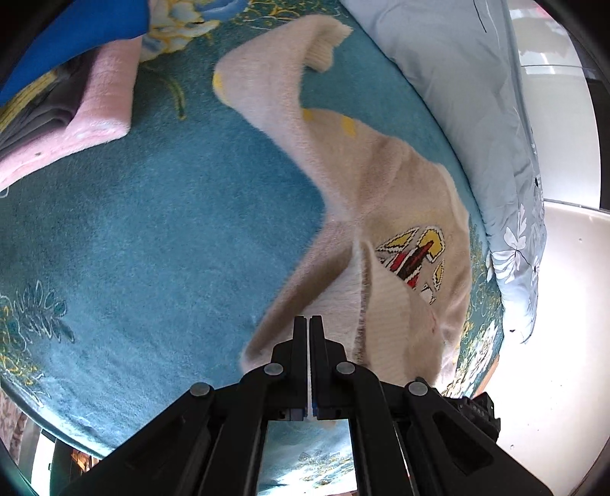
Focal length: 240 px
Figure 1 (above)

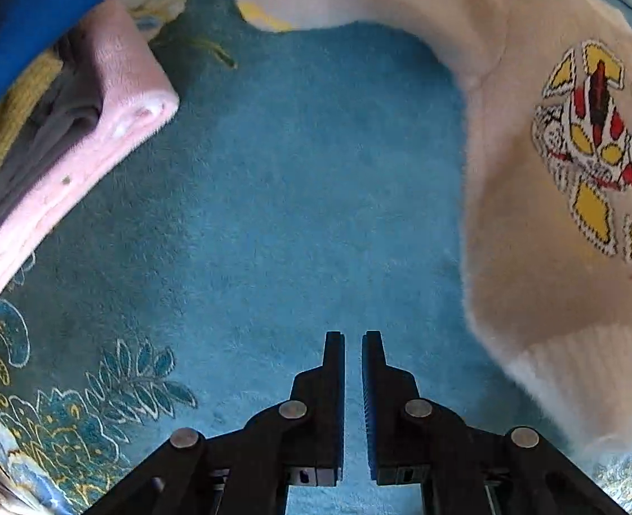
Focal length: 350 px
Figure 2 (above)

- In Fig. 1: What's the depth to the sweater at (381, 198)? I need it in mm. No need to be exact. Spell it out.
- Two hundred thirty-eight millimetres.
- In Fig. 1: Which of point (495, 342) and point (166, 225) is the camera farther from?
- Point (495, 342).
